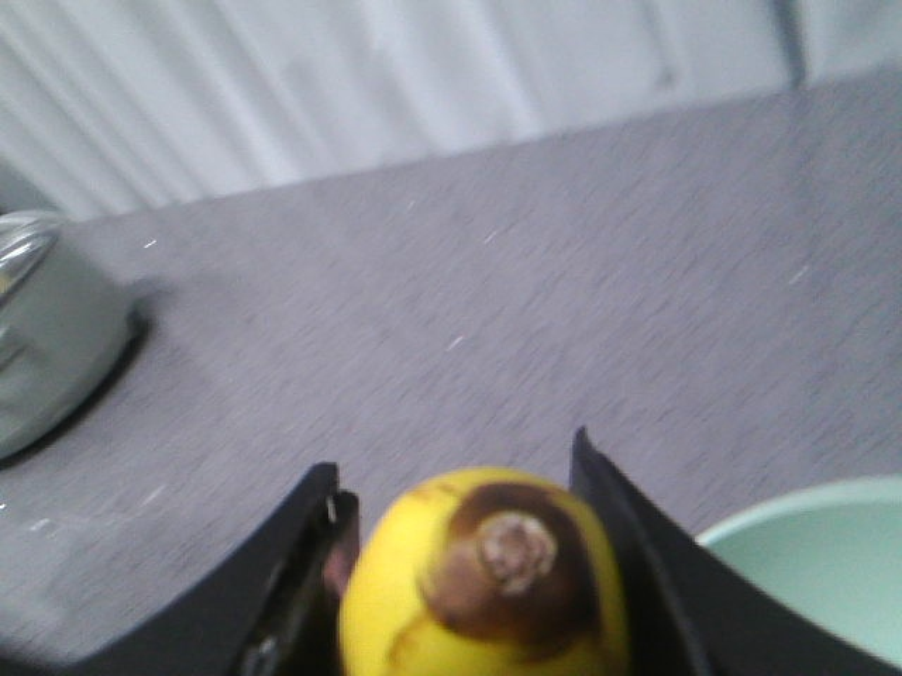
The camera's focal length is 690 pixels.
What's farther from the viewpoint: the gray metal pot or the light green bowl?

the gray metal pot

